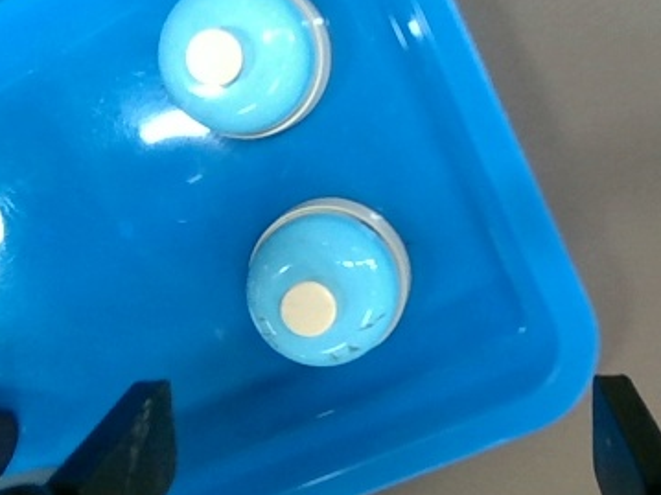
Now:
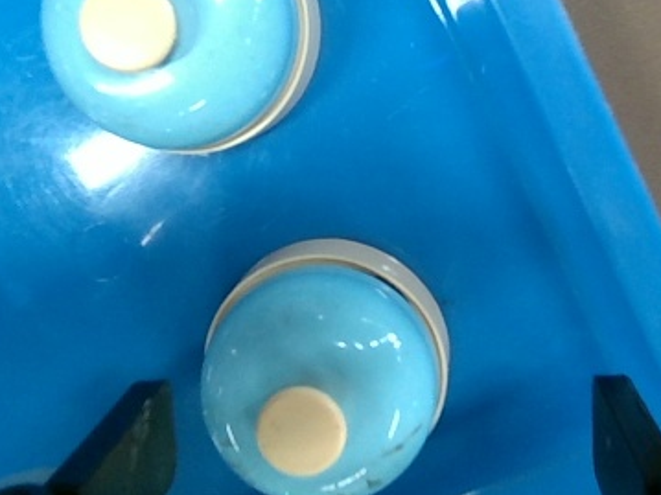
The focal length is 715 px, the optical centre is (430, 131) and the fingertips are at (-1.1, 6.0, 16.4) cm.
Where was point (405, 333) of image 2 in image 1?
[379, 259]
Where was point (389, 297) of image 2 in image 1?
[371, 236]
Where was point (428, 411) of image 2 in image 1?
[391, 307]
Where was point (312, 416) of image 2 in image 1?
[315, 299]
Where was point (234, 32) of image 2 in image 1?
[275, 62]
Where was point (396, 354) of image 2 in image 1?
[373, 270]
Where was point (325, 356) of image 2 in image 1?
[326, 267]
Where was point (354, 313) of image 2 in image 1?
[347, 244]
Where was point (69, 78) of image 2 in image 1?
[174, 89]
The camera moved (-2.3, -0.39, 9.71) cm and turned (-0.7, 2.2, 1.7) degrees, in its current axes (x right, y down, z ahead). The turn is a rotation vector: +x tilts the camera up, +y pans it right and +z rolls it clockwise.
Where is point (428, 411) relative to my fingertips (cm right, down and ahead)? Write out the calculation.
Match in image 1: (391, 307)
Lens distortion: small
With the camera's turn undone = (391, 307) rotated by (0.7, -2.2, -1.7) degrees = (369, 300)
Disparity in y = 300 − 411 = -111 px
Pixels from centre = 300 − 131 = 169 px
Depth = (focal length × move down − pixels from centre × move ahead) / disparity = (715 × (-0.39) − 169 × 9.71) / (-111) = (-278.85 − 1640.99) / (-111) = -1919.84 / (-111) = 17.3 cm
Right of the camera = (x − centre x) × depth / focal length = (428 − 430) × 17.3 / 715 = 0.0 cm
Down from the camera = (y − centre y) × depth / focal length = (411 − 131) × 17.3 / 715 = 6.8 cm
From the fingertips = (right, down, depth) − fingertips = (0.0, 6.8, 17.3) − (-1.1, 6.0, 16.4) = (1.1, 0.8, 0.9) cm
Would closing now pinch that exact spot? maybe
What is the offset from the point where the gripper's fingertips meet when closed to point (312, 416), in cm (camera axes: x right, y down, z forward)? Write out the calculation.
Match in image 1: (315, 299)
Lens distortion: small
With the camera's turn undone = (315, 299) rotated by (0.7, -2.2, -1.7) degrees = (292, 295)
Disparity in y = 295 − 416 = -121 px
Pixels from centre = 295 − 131 = 164 px
Depth = (focal length × move down − pixels from centre × move ahead) / disparity = (715 × (-0.39) − 164 × 9.71) / (-121) = (-278.85 − 1592.44) / (-121) = -1871.29 / (-121) = 15.5 cm
Right of the camera = (x − centre x) × depth / focal length = (312 − 430) × 15.5 / 715 = -2.6 cm
Down from the camera = (y − centre y) × depth / focal length = (416 − 131) × 15.5 / 715 = 6.2 cm
From the fingertips = (right, down, depth) − fingertips = (-2.6, 6.2, 15.5) − (-1.1, 6.0, 16.4) = (-1.5, 0.2, -0.9) cm
Would closing now pinch that exact spot? yes
